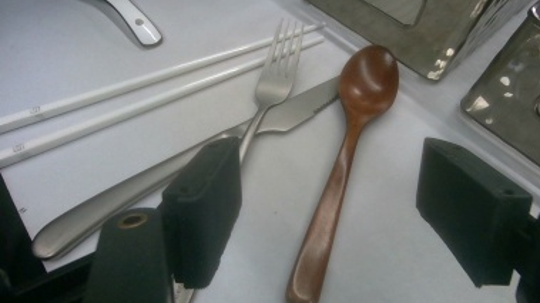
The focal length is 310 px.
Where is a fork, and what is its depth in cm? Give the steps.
Position in the image: (278, 76)
Opposite edges: (257, 88), (285, 98)
Size in the image = sqrt((285 - 257)**2 + (98 - 88)**2) = 30 px
Real size ~ 2.1 cm
Distance = focal length * real size / size in the image = 310 * 2.1 / 30 = 21.7 cm
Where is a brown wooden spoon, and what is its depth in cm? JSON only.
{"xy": [368, 90], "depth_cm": 20.6}
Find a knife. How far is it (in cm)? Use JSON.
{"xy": [70, 228], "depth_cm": 15.0}
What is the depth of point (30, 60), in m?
0.215
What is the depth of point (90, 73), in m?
0.214
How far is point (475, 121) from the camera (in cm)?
22.0
